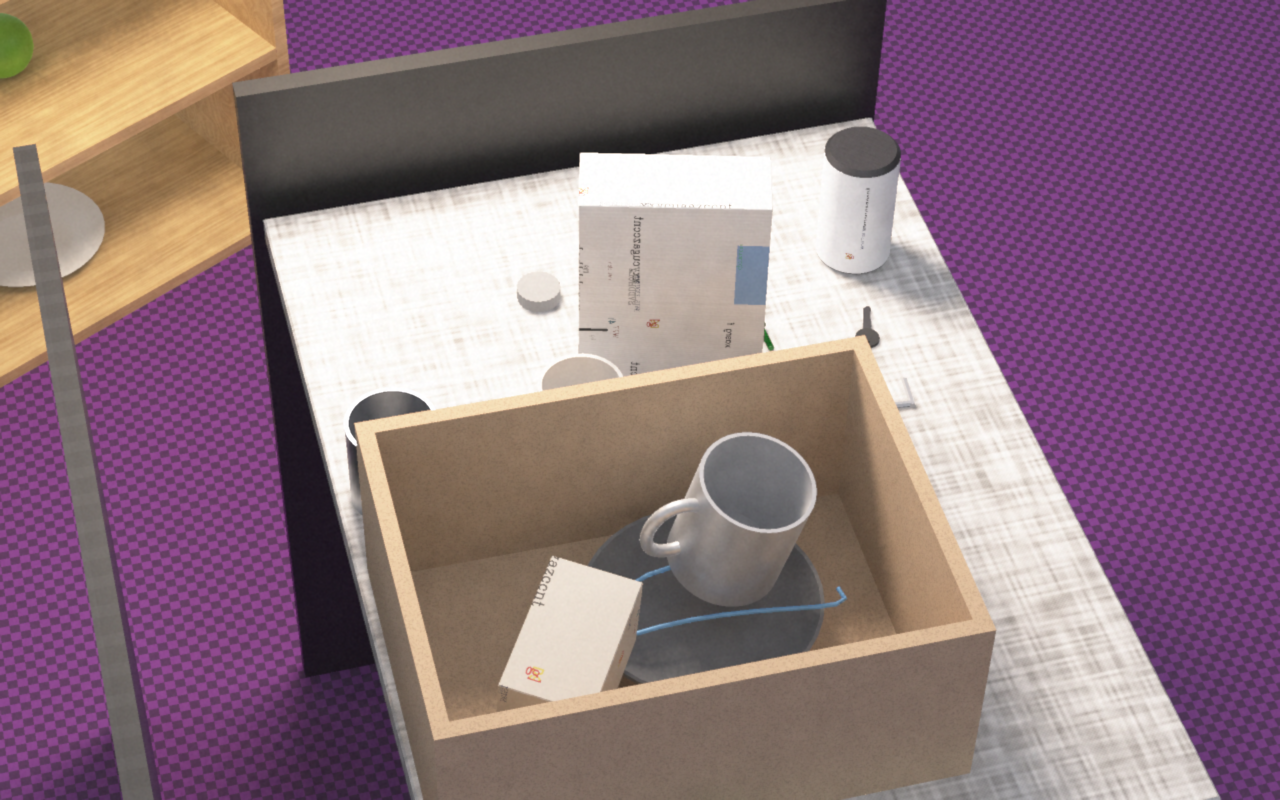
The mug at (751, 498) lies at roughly 2.04 meters from the camera.
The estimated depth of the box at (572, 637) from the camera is 1.89 meters.
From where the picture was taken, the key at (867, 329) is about 2.29 meters away.
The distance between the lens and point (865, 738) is 1.90 meters.
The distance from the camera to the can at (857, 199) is 2.27 meters.
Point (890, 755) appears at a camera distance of 1.93 meters.
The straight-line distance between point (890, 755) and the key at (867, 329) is 0.48 meters.
